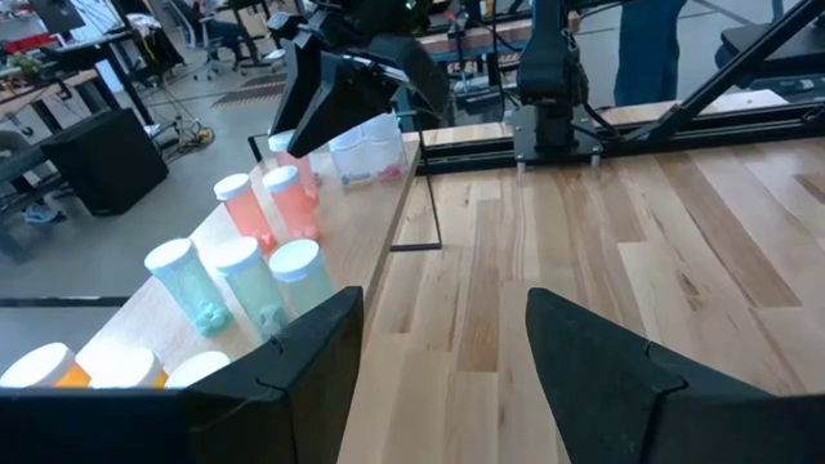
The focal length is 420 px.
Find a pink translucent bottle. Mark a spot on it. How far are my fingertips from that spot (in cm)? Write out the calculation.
Where the fingertips would meet: pixel (453, 308), depth ≈ 11.0 cm
Pink translucent bottle: pixel (281, 181), depth ≈ 30.4 cm
Forward = object depth − fingertip depth = 30.4 − 11.0 = 19.4 cm
Right of the fingertips ≈ -10.7 cm
Down from the fingertips ≈ -5.9 cm
Distance = √(forward² + right² + down²) = √(19.4² + (-10.7)² + (-5.9)²) = 22.9 cm
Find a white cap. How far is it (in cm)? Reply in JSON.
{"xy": [41, 367], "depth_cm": 18.6}
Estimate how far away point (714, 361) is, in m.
0.34
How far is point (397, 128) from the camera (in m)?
0.38
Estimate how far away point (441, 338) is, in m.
0.42
